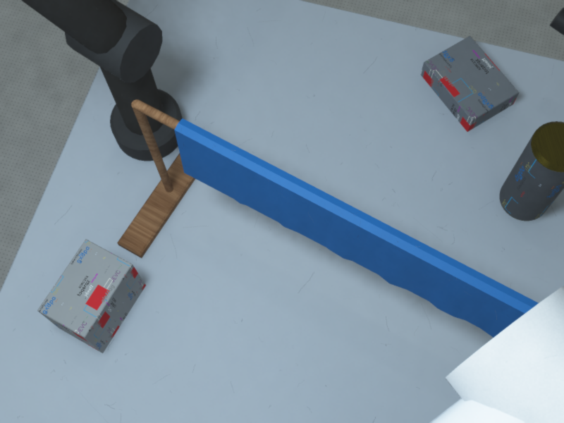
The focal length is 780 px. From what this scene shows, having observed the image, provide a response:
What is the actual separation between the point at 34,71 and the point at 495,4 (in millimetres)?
1159

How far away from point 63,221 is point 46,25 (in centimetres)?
126.1

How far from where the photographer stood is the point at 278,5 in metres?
0.953

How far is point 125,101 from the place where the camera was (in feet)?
2.574

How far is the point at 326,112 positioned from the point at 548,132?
0.262 m

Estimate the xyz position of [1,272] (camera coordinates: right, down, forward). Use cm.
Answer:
(-62.0, 13.5, 172.1)

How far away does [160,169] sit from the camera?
795 millimetres

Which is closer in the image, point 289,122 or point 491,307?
point 491,307

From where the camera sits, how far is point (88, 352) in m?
0.798

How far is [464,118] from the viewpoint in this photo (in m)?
0.869

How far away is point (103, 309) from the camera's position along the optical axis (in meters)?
0.739

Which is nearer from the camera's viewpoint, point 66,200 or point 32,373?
point 32,373

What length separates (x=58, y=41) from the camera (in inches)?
76.53

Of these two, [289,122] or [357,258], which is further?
[289,122]

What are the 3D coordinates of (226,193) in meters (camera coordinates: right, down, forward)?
(-0.051, -0.017, 0.723)

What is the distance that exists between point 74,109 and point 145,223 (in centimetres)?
112.2

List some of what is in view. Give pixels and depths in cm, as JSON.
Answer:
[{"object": "can", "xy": [536, 175], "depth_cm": 74.4}]

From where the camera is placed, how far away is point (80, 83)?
1.898 metres
